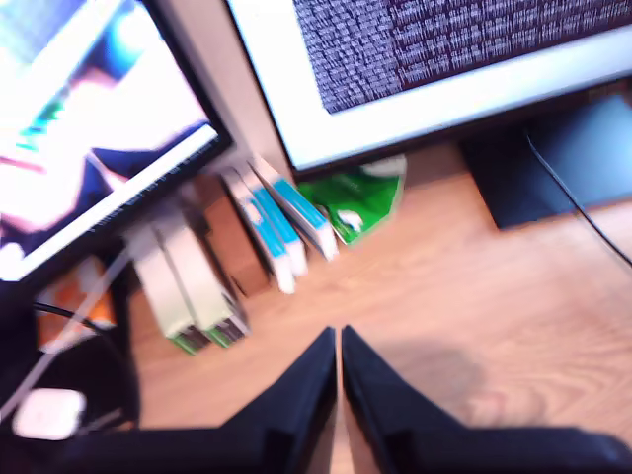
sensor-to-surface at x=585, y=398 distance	36 cm.
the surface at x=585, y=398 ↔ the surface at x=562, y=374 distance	2 cm.
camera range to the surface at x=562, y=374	37 cm.
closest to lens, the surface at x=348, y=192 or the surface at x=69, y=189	The surface at x=69, y=189.
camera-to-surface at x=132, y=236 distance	50 cm.
